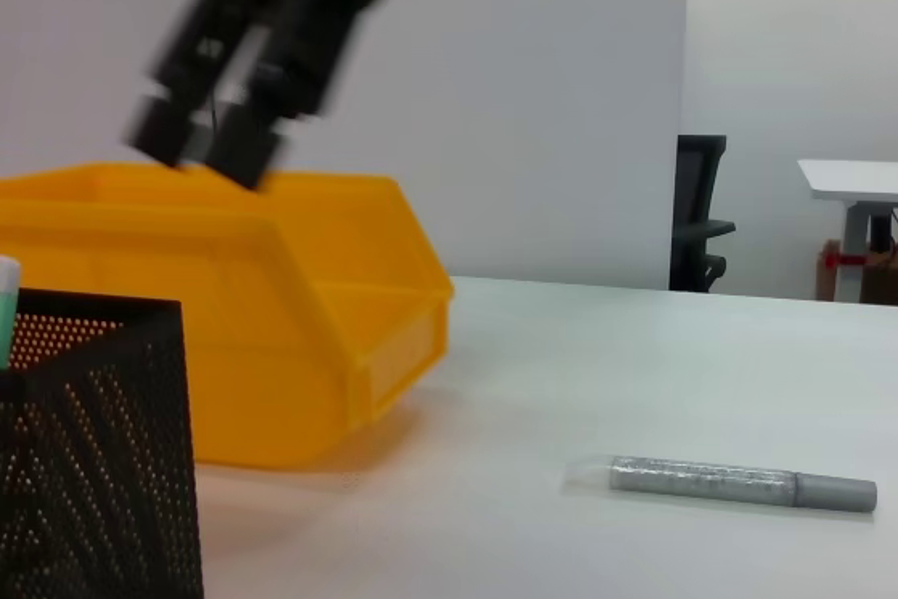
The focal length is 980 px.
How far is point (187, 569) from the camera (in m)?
0.323
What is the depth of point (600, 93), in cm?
79.9
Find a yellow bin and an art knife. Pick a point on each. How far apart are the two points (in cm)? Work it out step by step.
Yellow bin: pixel (227, 307), depth: about 42.1 cm
Art knife: pixel (739, 484), depth: about 42.5 cm
Offset in the image plane: about 23.4 cm
Depth offset = 42.5 - 42.1 = 0.4 cm
Total distance = sqrt(offset in the image plane^2 + depth offset^2) = sqrt(23.4^2 + 0.4^2) = 23.4 cm
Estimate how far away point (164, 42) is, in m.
0.778
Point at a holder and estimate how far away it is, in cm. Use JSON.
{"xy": [89, 477], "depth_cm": 27.0}
